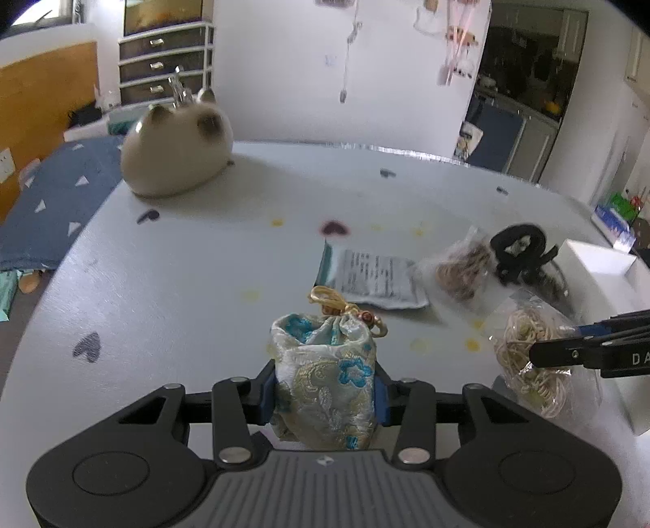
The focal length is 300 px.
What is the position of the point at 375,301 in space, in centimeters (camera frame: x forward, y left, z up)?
(25.5, -4.3, -0.4)

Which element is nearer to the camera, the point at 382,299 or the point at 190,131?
the point at 382,299

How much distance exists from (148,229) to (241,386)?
27.6cm

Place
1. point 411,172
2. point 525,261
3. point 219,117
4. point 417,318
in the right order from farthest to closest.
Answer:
point 411,172, point 219,117, point 525,261, point 417,318

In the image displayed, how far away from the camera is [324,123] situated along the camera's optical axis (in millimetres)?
1168

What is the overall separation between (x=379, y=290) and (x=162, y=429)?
0.721 feet

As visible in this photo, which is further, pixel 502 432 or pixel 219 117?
pixel 219 117

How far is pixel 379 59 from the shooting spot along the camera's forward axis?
957 millimetres

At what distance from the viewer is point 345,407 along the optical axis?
0.395 ft

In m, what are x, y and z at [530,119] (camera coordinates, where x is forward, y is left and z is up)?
(1.717, -1.674, 1.441)

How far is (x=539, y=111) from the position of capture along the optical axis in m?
1.60

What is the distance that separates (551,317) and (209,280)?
292 millimetres

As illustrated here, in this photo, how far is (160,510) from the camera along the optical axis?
0.04m

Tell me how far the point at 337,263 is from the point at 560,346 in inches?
7.82

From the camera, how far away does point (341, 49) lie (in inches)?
36.20

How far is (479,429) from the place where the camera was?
6.8cm

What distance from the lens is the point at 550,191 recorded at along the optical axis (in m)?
0.59

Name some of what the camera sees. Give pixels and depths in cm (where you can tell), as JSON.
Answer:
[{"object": "cream cat plush", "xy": [175, 150], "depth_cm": 30.4}, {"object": "white table", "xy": [202, 264], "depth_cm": 26.5}, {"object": "blue patterned cloth", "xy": [53, 202]}, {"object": "brocade drawstring pouch", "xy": [325, 377], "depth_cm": 12.2}]
